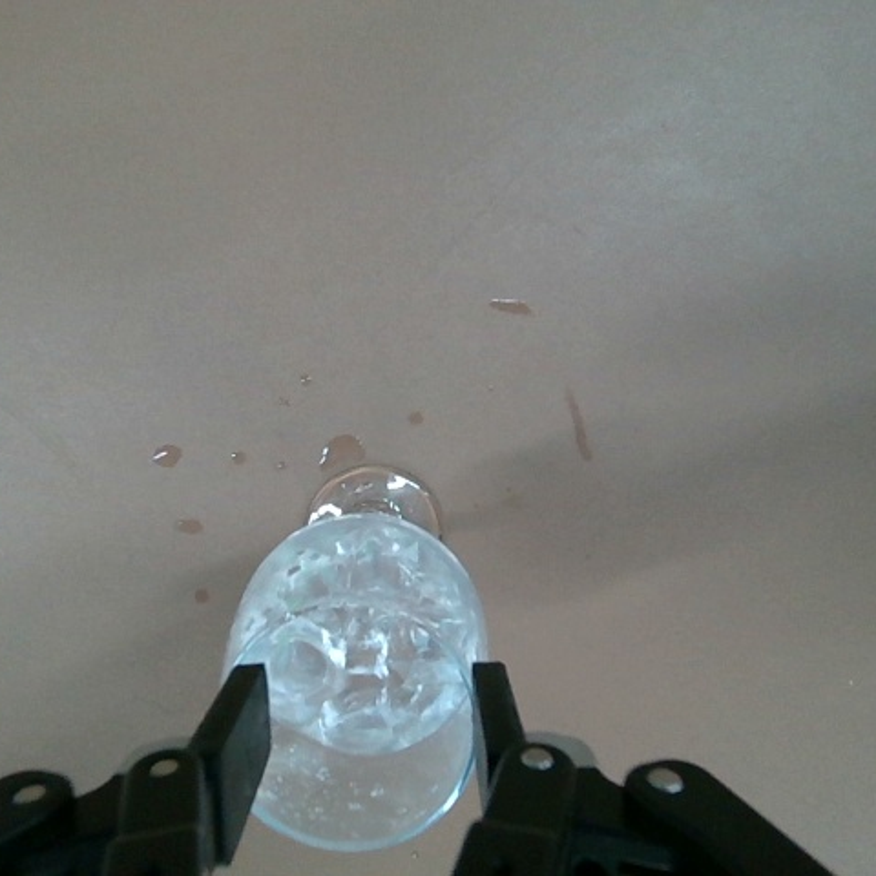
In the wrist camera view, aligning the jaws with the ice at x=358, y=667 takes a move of 0.003 m left and 0.004 m up.
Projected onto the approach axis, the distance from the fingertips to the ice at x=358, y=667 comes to 0.008 m.
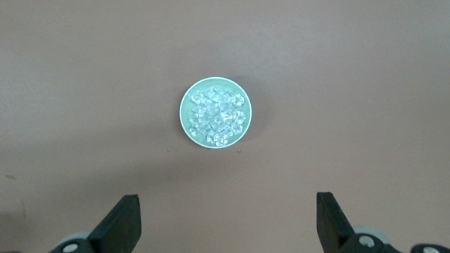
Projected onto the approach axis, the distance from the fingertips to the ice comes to 0.416 m.
